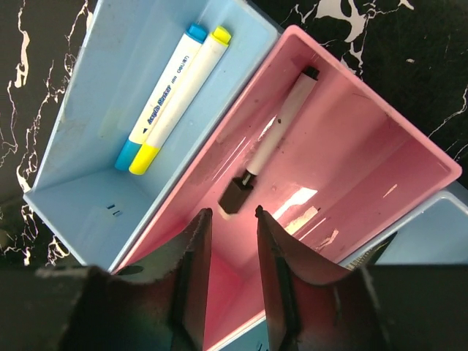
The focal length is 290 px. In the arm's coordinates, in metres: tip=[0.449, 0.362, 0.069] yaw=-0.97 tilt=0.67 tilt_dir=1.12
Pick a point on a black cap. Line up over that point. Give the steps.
Black cap: at (236, 195)
Where the gripper would land: (261, 186)
Error right in the image ≈ -0.014 m
Error up in the image ≈ -0.004 m
Image right, in the arm's axes = (cos(yaw), sin(yaw)) = (cos(-0.97), sin(-0.97)) = (0.565, -0.825)
Image up, in the arm's axes = (-sin(yaw), cos(yaw)) = (0.825, 0.565)
Move = error right × image right + error up × image up = -0.014 × (0.565, -0.825) + (-0.004) × (0.825, 0.565) = (-0.011, 0.009) m
Target = tip + move = (0.449, 0.362) + (-0.011, 0.009) = (0.438, 0.371) m
Length of the move = √((-0.011)² + 0.009²) = 0.014 m
Already lined up (within 0.02 m)? 0.014 < 0.02, so yes
